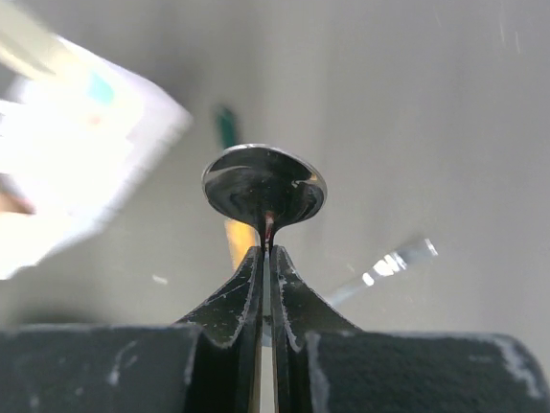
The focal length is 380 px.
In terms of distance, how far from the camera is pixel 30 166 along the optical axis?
8.72 inches

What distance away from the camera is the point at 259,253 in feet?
0.443

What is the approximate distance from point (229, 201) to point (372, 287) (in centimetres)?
21.4

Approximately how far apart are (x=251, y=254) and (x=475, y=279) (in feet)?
0.822

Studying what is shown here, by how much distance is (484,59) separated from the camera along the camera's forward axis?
0.281 meters

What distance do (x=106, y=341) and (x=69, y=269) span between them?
0.366 metres

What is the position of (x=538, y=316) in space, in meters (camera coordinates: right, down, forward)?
(0.219, 0.091, 0.307)

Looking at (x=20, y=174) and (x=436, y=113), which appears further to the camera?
(x=436, y=113)

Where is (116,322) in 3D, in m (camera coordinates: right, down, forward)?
(-0.149, 0.109, 0.353)

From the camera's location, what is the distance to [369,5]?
284 mm

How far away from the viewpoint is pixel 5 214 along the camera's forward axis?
0.218m

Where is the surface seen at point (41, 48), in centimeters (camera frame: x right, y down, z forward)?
(-11.4, -7.7, 18.2)

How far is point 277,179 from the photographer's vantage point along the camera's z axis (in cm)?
14.1

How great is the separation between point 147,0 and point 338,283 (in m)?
0.283

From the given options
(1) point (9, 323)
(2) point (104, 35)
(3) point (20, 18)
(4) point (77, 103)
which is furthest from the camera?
(1) point (9, 323)

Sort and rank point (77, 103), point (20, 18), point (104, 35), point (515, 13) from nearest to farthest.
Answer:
point (20, 18) < point (77, 103) < point (515, 13) < point (104, 35)

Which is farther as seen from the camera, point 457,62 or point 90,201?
point 457,62

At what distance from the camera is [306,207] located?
0.473 feet

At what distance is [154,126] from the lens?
0.830 feet

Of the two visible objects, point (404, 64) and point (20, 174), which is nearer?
point (20, 174)

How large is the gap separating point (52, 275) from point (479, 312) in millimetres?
385

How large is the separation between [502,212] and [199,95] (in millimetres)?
263

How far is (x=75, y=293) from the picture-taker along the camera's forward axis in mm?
354
